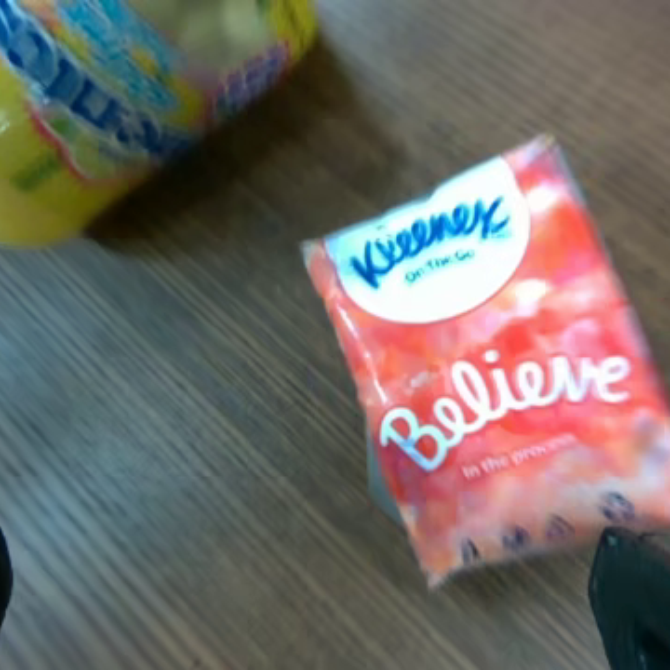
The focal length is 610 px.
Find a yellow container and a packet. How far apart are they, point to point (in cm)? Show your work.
Yellow container: pixel (32, 99), depth ≈ 11.8 cm
Packet: pixel (533, 447), depth ≈ 10.3 cm
Offset in the image plane ≈ 11.3 cm
Depth offset = 11.8 − 10.3 = 1.5 cm
Straight-line distance = √(offset in the image plane² + depth offset²) = √(11.3² + 1.5²) = 11.4 cm
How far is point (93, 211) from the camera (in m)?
0.145
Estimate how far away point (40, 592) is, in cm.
16.5
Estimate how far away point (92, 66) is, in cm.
11.5
